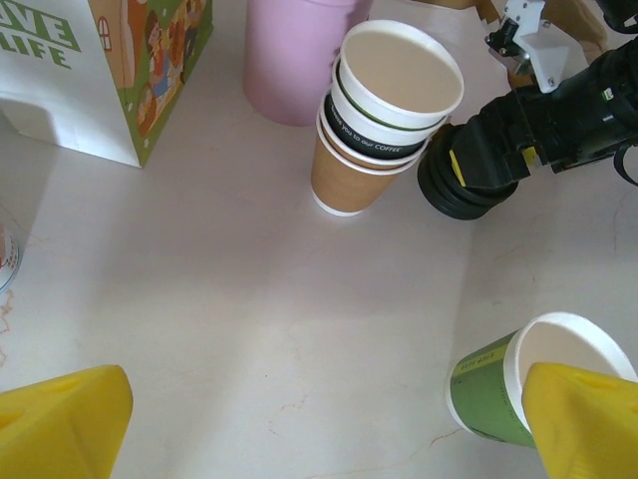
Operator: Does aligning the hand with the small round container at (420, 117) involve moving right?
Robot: yes
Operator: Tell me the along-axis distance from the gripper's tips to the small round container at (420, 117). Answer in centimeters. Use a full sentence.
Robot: The approach depth from the fingertips to the small round container at (420, 117) is about 18.6 cm.
